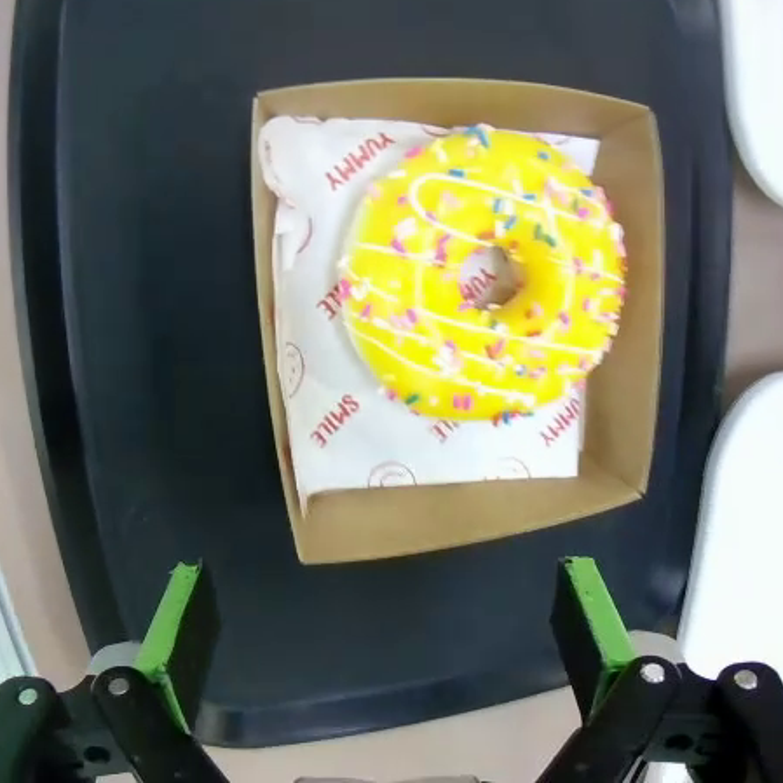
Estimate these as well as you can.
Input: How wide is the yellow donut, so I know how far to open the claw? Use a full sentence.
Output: A grasp on the yellow donut requires a jaw opening of about 8.9 centimetres.
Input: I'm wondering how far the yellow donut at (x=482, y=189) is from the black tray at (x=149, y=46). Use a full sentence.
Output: Taking depth into account, the black tray at (x=149, y=46) and the yellow donut at (x=482, y=189) are 12.1 centimetres apart.
